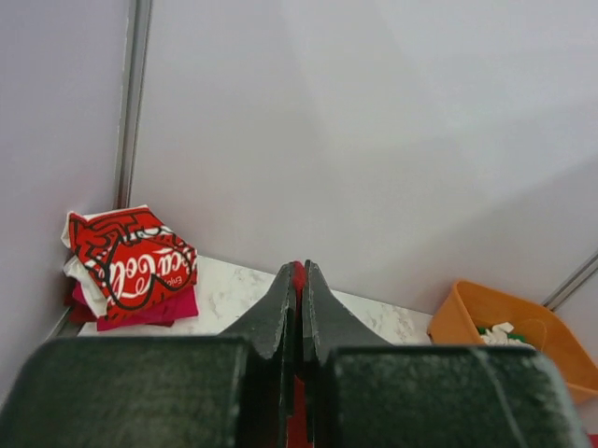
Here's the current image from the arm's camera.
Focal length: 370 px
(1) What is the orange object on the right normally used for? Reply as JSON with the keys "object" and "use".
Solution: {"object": "orange bin", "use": "holding or storing items"}
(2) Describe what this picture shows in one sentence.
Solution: A dark two-fingered gripper reaches over a pale speckled surface enclosed by plain light walls, with a stack of folded cloths on the left and an orange bin holding a few items on the right.
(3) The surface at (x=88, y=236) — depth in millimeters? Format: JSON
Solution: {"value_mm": 639}
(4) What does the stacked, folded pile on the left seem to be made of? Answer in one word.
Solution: Fabric
